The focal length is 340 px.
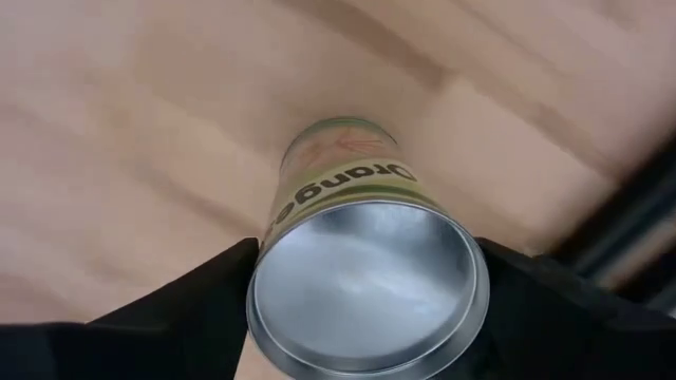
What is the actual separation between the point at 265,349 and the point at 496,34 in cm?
17.6

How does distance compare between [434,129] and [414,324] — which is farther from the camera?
[434,129]

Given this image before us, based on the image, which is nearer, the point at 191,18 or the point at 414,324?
the point at 414,324

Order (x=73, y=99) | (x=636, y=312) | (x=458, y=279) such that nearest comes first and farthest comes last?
(x=636, y=312) → (x=458, y=279) → (x=73, y=99)

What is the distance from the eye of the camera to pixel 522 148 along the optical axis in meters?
0.193

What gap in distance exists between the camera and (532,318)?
0.076m

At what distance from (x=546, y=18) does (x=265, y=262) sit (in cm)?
17.7

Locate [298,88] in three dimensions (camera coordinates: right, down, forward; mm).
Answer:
(-20, -57, 187)

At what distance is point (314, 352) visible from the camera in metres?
0.103

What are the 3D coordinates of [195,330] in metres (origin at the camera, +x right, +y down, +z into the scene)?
(-0.027, 0.027, 0.066)

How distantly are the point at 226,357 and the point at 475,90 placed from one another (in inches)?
6.69

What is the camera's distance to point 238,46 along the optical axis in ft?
0.592

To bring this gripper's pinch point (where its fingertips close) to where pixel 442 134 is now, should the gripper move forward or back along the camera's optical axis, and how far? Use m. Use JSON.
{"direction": "forward", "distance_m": 0.083}

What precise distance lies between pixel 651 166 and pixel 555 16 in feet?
0.338

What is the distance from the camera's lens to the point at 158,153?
206 millimetres

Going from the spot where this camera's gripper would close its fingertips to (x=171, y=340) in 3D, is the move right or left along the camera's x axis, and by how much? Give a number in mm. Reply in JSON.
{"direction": "left", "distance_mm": 39}

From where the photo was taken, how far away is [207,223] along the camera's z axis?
223 millimetres

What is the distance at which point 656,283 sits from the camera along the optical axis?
20.5 cm

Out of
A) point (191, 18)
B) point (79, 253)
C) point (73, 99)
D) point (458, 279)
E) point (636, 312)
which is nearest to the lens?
point (636, 312)

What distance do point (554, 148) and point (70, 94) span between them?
10.86 inches

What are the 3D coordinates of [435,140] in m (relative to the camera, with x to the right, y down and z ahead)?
(0.056, -0.030, 0.194)

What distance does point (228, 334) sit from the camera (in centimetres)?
8.2

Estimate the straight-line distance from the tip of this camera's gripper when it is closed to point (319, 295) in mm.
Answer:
22

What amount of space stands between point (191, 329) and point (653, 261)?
0.263 m

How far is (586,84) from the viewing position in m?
0.179

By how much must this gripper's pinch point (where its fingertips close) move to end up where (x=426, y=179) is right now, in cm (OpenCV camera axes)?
(4.2, -2.6, 9.4)

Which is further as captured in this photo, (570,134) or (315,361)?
(570,134)
